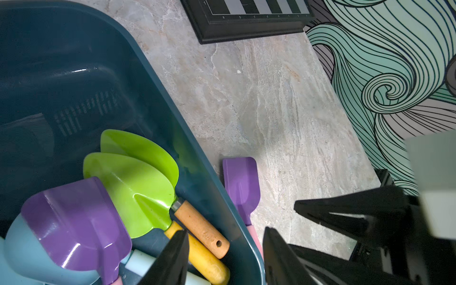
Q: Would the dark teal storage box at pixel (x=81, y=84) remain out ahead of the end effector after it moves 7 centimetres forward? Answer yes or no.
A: Yes
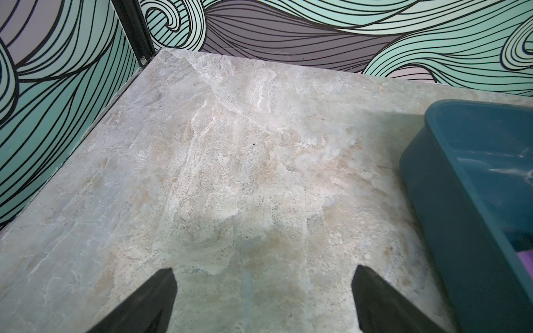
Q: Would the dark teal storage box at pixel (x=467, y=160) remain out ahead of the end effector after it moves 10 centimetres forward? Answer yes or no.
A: Yes
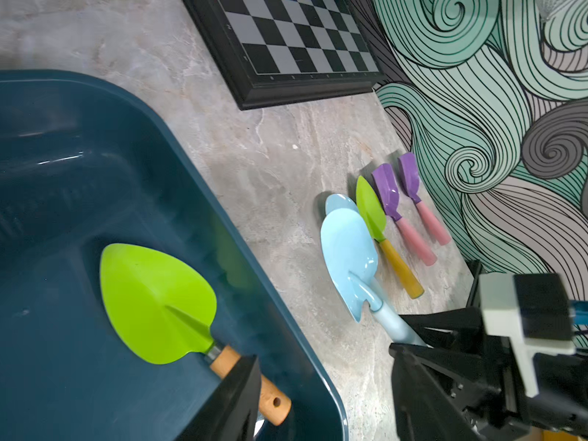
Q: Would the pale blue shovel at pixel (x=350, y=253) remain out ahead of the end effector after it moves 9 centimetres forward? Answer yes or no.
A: Yes
